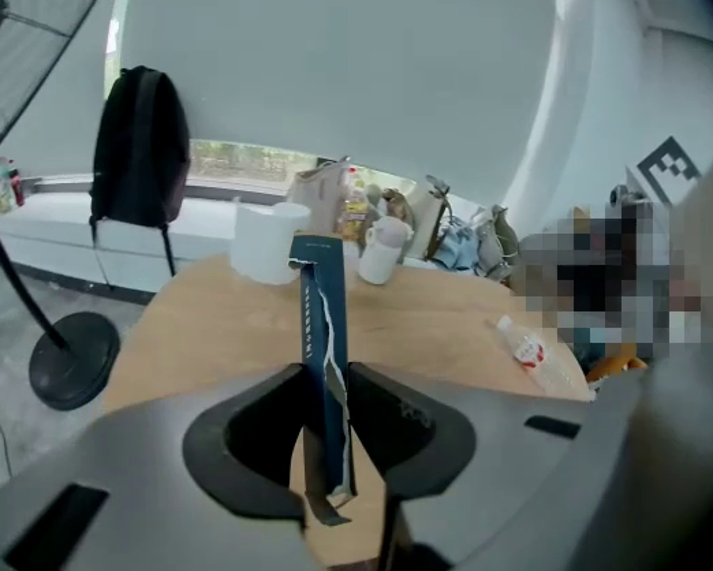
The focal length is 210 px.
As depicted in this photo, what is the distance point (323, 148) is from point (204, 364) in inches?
26.67

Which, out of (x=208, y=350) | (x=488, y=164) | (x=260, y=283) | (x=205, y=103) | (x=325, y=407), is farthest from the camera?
(x=488, y=164)

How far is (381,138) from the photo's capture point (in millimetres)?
605

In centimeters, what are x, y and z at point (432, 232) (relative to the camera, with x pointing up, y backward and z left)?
(16.7, -65.1, -25.0)

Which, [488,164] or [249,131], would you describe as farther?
[488,164]

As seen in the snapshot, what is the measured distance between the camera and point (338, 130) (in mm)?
558

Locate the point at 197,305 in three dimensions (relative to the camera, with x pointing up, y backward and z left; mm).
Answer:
(-34, -247, 229)

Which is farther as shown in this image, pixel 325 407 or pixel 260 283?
pixel 260 283

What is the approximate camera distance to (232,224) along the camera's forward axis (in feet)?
1.820

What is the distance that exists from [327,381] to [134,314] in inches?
36.73

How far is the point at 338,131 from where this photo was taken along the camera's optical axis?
1.841 ft

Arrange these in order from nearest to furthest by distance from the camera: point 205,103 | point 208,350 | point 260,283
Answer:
point 208,350 < point 260,283 < point 205,103

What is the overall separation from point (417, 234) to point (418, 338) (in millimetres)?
408

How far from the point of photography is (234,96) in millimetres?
401

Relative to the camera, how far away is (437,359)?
32.3cm

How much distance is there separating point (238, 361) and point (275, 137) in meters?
0.655

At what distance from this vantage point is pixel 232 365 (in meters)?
0.210

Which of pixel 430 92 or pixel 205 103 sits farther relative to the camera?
pixel 430 92

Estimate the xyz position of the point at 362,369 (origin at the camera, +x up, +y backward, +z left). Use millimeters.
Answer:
(-42, -102, -4)

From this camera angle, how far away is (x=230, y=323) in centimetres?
24.9

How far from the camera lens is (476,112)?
1.944ft

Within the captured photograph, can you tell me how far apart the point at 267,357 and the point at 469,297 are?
48.9 cm

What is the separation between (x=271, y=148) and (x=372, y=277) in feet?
1.800
